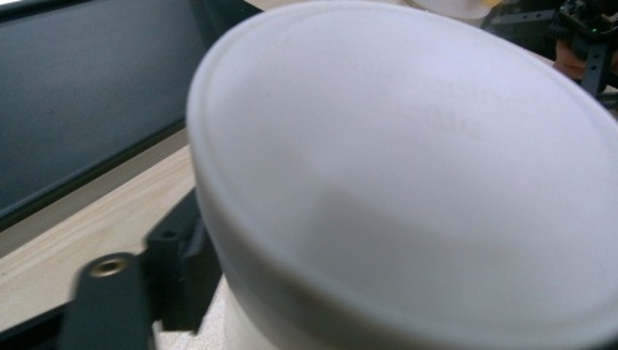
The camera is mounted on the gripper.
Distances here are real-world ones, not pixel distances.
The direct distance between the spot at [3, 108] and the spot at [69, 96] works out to 1.4 in.
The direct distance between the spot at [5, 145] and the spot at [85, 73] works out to 2.9 in.
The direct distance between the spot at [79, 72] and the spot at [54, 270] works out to 6.0 in.
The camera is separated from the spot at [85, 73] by 9.0 in.
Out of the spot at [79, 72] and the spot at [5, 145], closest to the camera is the spot at [5, 145].
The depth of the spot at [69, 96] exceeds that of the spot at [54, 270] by 2.7 in.
